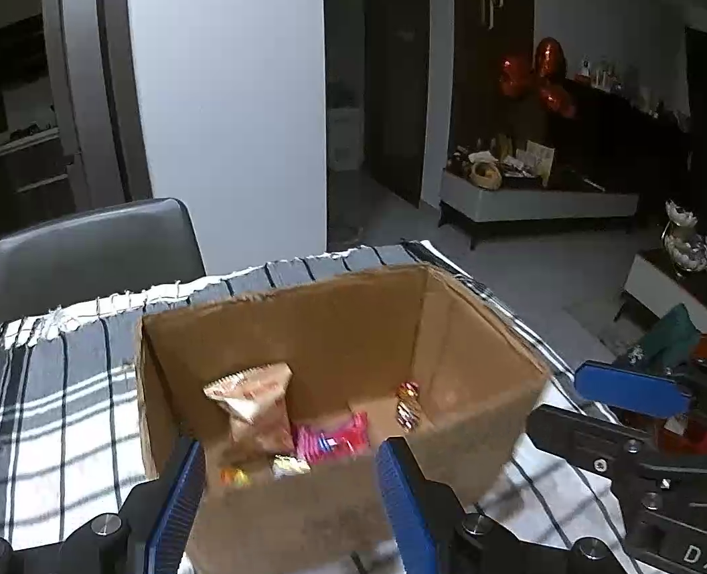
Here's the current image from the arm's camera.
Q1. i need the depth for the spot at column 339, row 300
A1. 311 millimeters

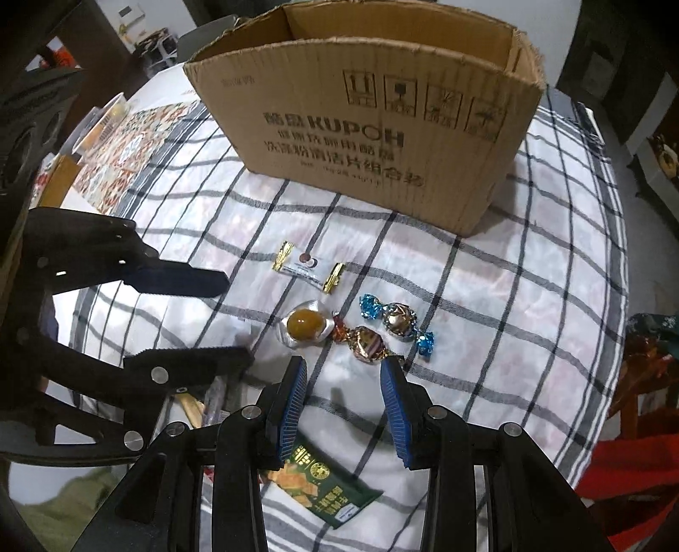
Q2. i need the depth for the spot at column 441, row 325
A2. 186 millimeters

